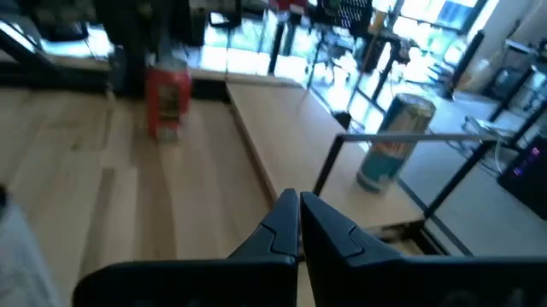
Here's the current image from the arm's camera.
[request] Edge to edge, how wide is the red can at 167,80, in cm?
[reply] Somewhere near 5.9 centimeters.
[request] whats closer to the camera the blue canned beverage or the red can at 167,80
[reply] The blue canned beverage sits closer.
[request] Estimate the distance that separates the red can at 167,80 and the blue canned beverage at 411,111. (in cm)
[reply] It's about 31.9 centimeters.
